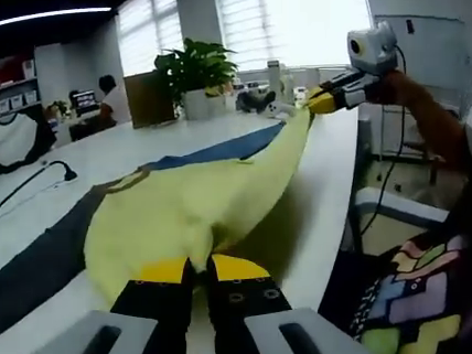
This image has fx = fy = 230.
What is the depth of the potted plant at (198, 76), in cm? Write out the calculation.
Physical span ≈ 29.2 cm
Edges: (171, 94), (226, 59)
Apparent span = √((226 − 171)² + (94 − 59)²) = 65 px
Depth = focal length × physical span / apparent span = 230 × 29.2 / 65 = 103.3 cm
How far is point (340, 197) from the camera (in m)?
0.281
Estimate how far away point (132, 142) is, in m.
0.806
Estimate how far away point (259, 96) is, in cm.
102.5
